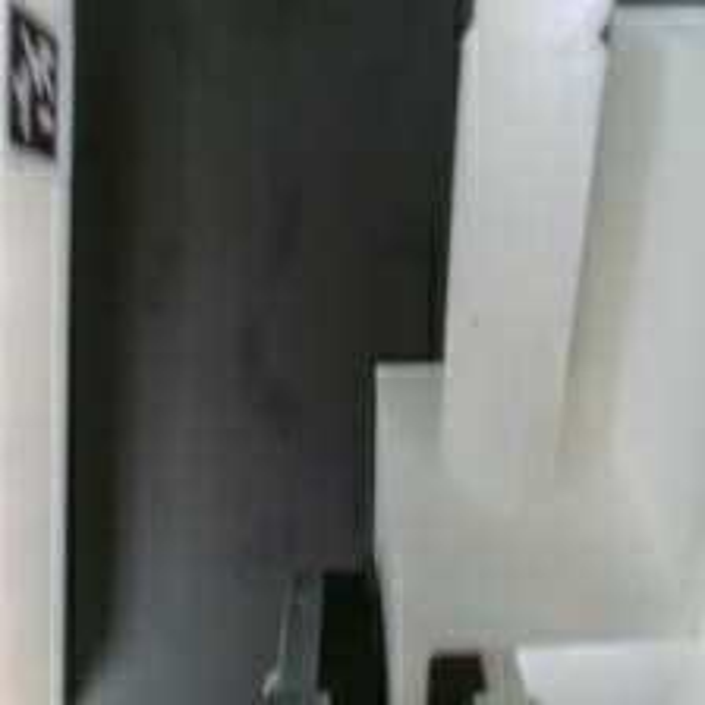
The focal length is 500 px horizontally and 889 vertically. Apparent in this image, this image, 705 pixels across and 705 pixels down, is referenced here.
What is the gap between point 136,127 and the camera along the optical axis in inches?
5.89

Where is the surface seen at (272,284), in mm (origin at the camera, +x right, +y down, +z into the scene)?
(-26, -11, 152)

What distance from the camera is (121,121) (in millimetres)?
150

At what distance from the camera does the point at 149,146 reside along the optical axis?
0.492ft

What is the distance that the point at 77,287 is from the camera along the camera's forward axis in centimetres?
15.3

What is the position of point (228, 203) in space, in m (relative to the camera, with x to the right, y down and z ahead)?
(-0.039, -0.024, 0.150)

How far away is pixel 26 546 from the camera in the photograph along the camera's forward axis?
0.140 meters

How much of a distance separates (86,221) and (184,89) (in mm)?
38

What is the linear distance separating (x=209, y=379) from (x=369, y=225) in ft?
0.184

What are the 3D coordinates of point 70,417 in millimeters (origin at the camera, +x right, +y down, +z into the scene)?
(-89, 12, 155)

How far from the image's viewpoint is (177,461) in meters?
0.155

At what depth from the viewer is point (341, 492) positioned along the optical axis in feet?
0.505

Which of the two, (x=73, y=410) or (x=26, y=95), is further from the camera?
(x=73, y=410)

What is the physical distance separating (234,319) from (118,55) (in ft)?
0.182

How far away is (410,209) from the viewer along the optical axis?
5.88 inches

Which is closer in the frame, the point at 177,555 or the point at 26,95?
the point at 26,95

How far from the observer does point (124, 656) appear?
0.157 metres

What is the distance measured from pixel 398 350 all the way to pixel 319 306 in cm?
2.5

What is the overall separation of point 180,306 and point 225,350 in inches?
0.60

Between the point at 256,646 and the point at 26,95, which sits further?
the point at 256,646
